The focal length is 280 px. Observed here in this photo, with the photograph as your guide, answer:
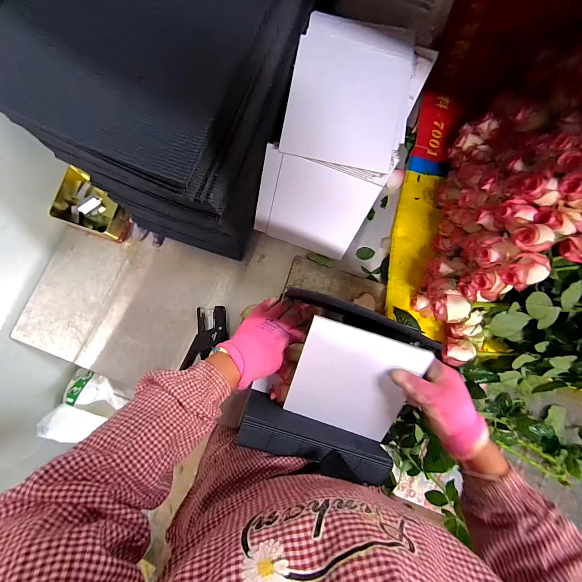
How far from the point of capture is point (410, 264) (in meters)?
0.573

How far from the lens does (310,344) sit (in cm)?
38.7

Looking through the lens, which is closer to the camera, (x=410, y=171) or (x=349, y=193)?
(x=349, y=193)

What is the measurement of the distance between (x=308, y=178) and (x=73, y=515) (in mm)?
468

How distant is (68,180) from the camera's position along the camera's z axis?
530 mm

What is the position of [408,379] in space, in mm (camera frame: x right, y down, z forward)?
(151, 114, 363)

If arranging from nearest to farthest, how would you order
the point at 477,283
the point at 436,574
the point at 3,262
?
1. the point at 436,574
2. the point at 477,283
3. the point at 3,262

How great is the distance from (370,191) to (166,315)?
16.89 inches

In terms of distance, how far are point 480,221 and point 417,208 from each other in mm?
165

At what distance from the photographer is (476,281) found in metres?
0.435

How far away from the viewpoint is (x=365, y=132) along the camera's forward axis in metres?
0.416

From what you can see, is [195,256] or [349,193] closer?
[349,193]

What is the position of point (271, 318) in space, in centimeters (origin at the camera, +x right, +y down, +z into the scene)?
(-3.1, 4.3, 45.3)

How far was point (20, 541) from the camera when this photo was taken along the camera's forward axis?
185 millimetres

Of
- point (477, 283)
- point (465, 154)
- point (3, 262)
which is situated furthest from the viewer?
point (465, 154)

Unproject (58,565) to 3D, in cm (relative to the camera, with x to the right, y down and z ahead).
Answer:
(-14.4, 17.0, 17.5)

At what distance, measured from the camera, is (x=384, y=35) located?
42.7cm

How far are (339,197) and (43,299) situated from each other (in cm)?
57.3

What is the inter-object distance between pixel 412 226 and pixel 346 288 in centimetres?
19.8

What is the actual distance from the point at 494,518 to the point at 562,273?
1.227ft

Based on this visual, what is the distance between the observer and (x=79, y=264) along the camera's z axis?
1.775 ft

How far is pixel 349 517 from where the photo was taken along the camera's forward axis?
0.196m

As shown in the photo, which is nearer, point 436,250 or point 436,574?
point 436,574
